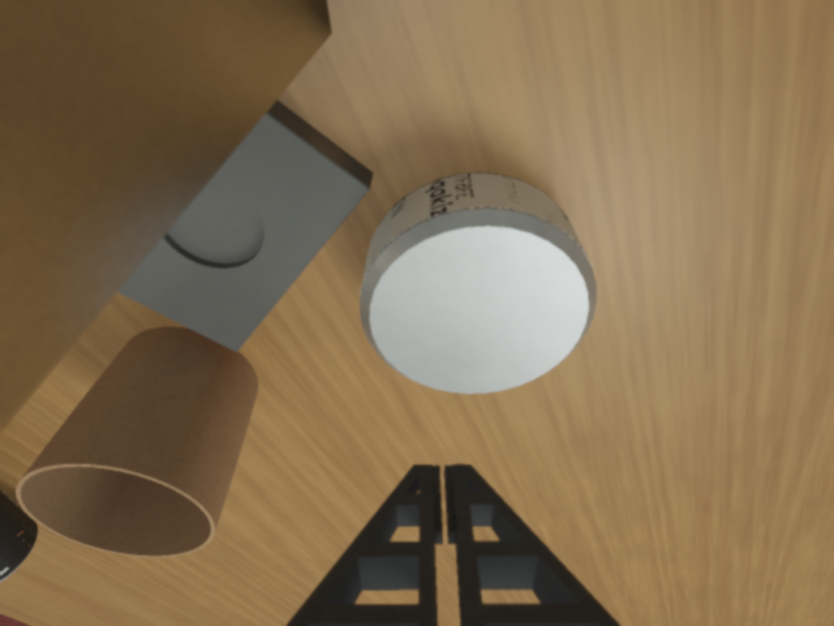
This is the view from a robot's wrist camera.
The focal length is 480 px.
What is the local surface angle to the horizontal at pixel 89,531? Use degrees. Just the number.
89
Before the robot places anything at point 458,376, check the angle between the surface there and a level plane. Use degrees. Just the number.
0
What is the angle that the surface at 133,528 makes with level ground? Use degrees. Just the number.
89
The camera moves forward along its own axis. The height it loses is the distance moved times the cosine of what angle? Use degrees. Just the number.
40
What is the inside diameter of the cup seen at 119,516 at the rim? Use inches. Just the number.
2.7
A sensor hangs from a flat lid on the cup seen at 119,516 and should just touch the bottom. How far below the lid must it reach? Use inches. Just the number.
2.8
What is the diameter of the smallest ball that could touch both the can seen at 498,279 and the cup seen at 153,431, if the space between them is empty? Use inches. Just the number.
3.0
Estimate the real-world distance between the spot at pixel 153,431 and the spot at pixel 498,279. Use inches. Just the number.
5.5
